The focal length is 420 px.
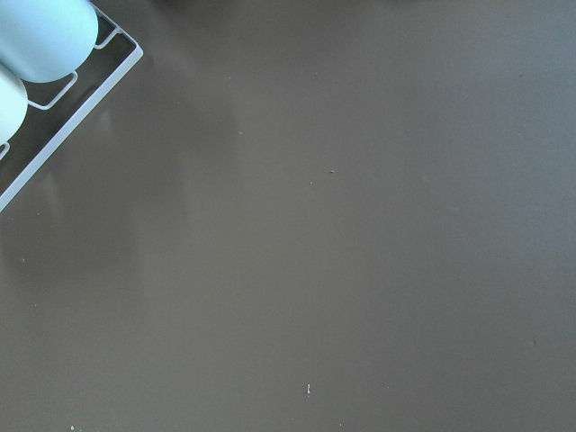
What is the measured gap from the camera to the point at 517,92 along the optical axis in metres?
0.386

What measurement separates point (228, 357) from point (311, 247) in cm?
12.2

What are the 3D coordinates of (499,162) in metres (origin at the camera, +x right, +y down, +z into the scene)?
(0.192, -0.051, 0.382)

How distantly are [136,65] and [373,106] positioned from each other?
8.77 inches

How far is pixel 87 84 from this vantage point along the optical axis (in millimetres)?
383

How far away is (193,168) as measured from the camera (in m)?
0.380

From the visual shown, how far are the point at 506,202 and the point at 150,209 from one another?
1.055 ft

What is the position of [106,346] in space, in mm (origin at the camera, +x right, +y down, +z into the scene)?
(-160, 113, 369)

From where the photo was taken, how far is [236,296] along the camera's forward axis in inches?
14.67

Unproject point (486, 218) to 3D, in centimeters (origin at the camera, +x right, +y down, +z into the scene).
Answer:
(17.9, 0.0, 37.8)

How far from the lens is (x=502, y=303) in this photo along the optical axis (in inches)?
14.69

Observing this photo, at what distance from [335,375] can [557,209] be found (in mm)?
251

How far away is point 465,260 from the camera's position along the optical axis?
1.233 ft

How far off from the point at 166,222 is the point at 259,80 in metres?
0.155

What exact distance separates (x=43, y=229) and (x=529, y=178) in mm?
443

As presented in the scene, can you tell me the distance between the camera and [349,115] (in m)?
0.384

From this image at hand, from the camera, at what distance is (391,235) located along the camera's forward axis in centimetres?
37.7

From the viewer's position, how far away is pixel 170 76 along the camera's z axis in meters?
0.386
